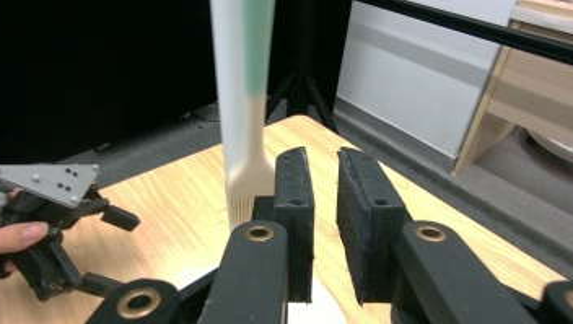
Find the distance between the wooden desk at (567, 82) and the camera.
1132 millimetres
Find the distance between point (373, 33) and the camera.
1644 millimetres
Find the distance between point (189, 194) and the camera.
547 millimetres
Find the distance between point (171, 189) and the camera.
554 millimetres
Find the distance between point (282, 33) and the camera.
1772 millimetres
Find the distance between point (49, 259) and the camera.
336 millimetres
